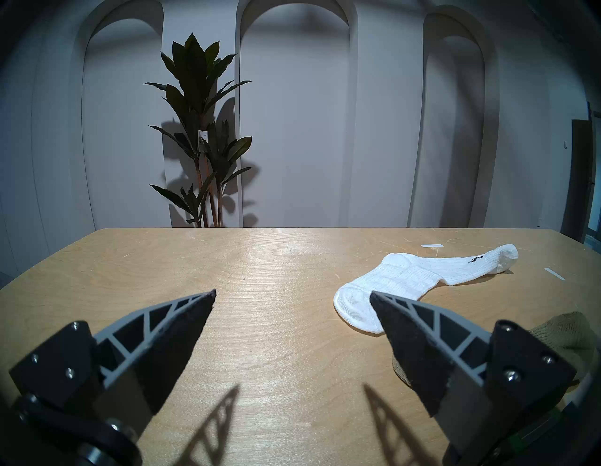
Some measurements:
(1) For the white ribbed crew sock at pixel [419, 280] and point [101, 183], whose distance to the camera is larger?
Solution: point [101, 183]
(2) How far away does point [234, 109] sit from the point where this was shot?
Solution: 141 cm
(3) Point [199, 28] is how far from the white ribbed crew sock at pixel [419, 280]?
Solution: 182 cm
(4) How long would a straight line from point [343, 129] to point [112, 188] be?
Solution: 189 cm
(5) So is point [199, 28] further from the camera than 200 cm, would you say? Yes or no?
Solution: no
(6) Straight-line distance, point [234, 109] to point [416, 283]?
Solution: 153 cm
(7) distance from camera to point [399, 28]?
Solution: 132 cm
(8) So how much further back is point [112, 188] than point [416, 283], then?
Solution: 138 cm
